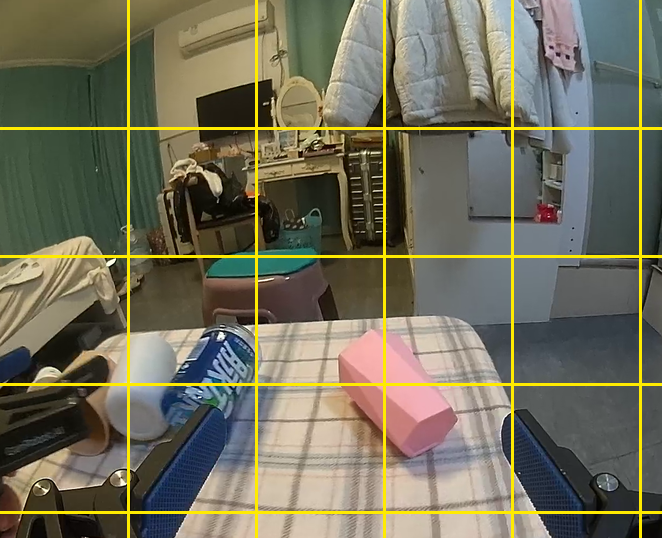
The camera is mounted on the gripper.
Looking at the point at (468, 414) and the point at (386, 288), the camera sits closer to the point at (468, 414).
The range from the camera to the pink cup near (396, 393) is 22.2 cm.
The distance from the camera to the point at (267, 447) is 24.5 cm.
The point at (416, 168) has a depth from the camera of 108.8 cm.
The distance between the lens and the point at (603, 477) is 4.9 cm.
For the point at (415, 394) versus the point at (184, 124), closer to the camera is the point at (415, 394).
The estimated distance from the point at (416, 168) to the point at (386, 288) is 79.9 cm.
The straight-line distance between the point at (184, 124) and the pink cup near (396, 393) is 323.6 cm.
